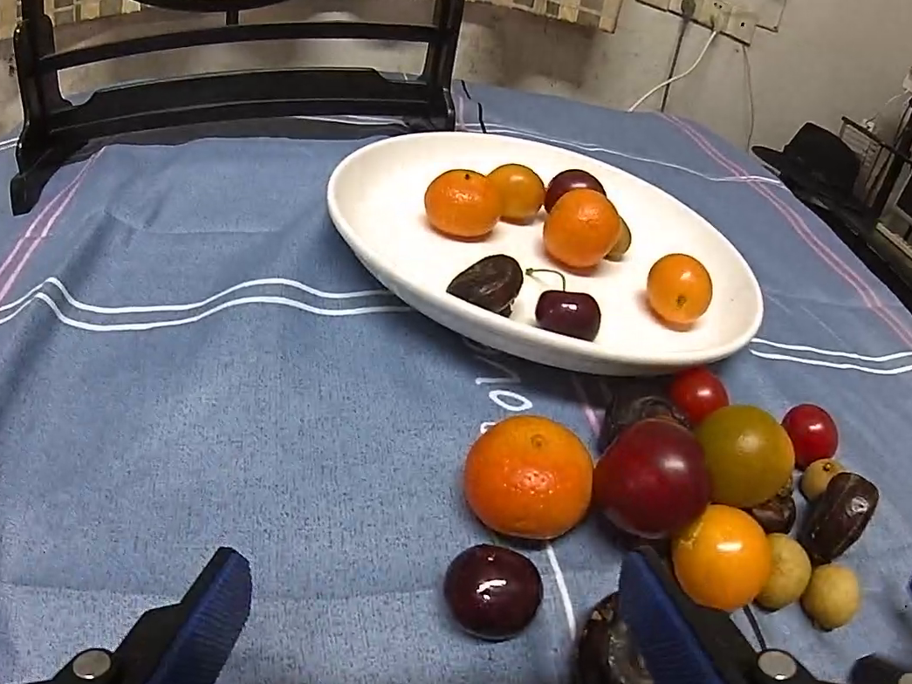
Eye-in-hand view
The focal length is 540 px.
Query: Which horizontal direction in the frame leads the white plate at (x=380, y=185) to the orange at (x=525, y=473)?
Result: Right.
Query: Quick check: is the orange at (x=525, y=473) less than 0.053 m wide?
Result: Yes.
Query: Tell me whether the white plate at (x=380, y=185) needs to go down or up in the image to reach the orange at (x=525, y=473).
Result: Down.
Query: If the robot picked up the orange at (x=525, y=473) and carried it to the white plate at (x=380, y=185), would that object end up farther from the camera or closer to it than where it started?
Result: Farther.
